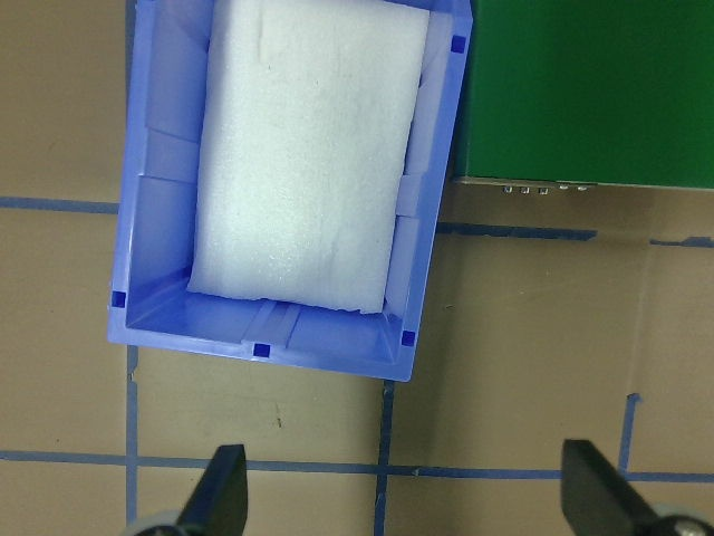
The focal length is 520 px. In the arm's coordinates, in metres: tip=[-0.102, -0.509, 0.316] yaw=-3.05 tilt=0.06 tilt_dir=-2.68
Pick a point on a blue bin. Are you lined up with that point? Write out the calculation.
Blue bin: at (152, 309)
Where the gripper would land: (359, 305)
Offset right in the picture ≈ -0.152 m
Offset up in the picture ≈ 0.012 m
Picture right, in the arm's axes = (cos(yaw), sin(yaw)) = (cos(-3.05), sin(-3.05)) = (-0.996, -0.091)
Picture up, in the arm's axes = (-sin(yaw), cos(yaw)) = (0.091, -0.996)
Move = offset right × picture right + offset up × picture up = -0.152 × (-0.996, -0.091) + 0.012 × (0.091, -0.996) = (0.152, 0.002) m
Target = tip + move = (-0.102, -0.509) + (0.152, 0.002) = (0.050, -0.507) m
Length of the move = √(0.152² + 0.002²) = 0.152 m
Lined up (within 0.02 m)? 0.152 ≥ 0.02, so no
